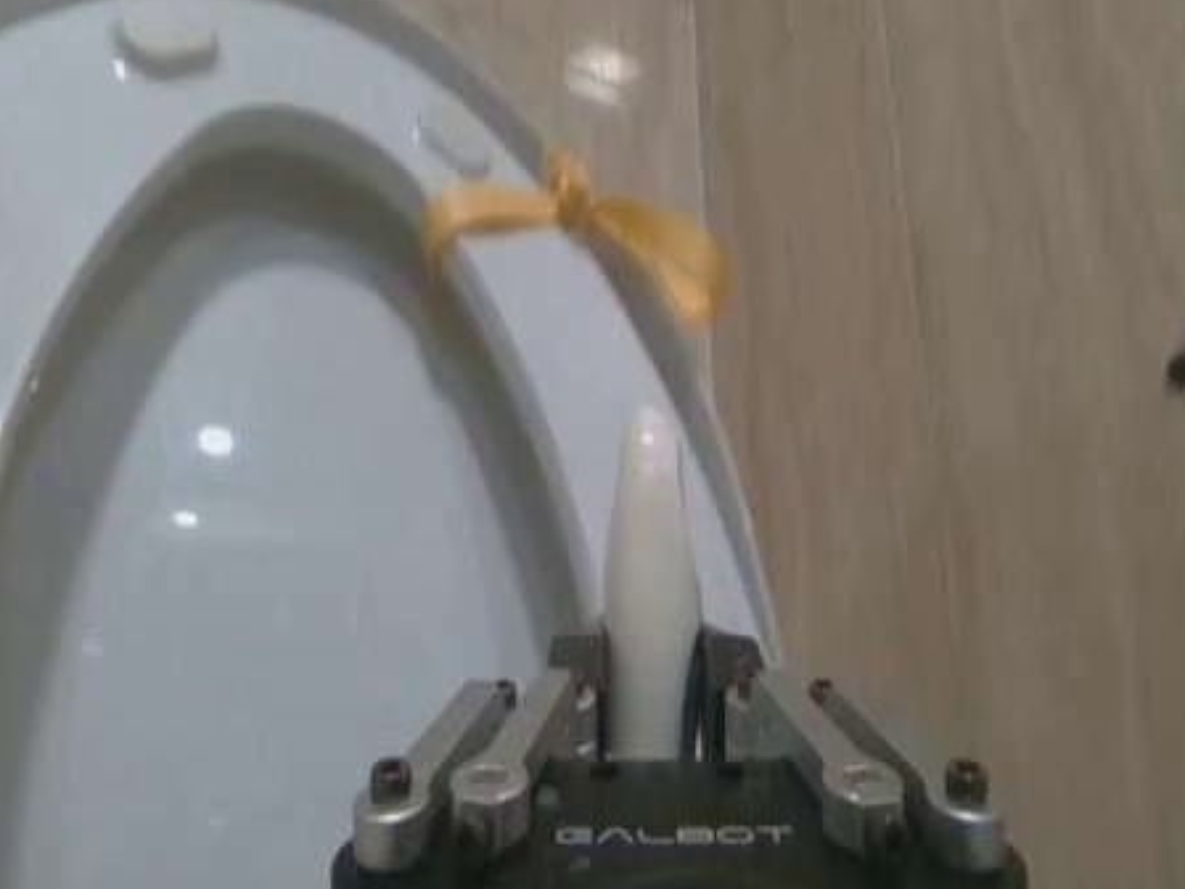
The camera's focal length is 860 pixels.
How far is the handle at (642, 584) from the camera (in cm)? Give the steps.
True span ≈ 2.1 cm
Edges: (604, 584), (699, 584)
Span in pixels = 699 − 604 = 95 px
Depth = focal length × true span / span in pixels = 860 × 2.1 / 95 = 19.0 cm
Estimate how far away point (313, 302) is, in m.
0.390
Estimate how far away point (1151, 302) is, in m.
0.576
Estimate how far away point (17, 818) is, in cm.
26.1
